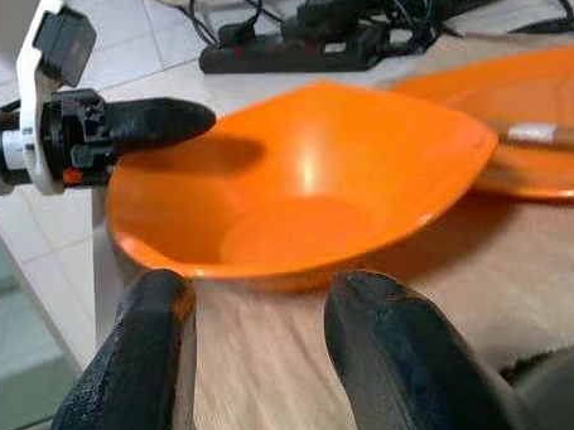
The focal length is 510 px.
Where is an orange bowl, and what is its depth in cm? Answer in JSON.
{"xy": [316, 177], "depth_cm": 32.9}
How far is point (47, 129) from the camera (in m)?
0.30
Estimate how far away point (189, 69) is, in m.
0.72
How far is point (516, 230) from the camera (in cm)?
25.0
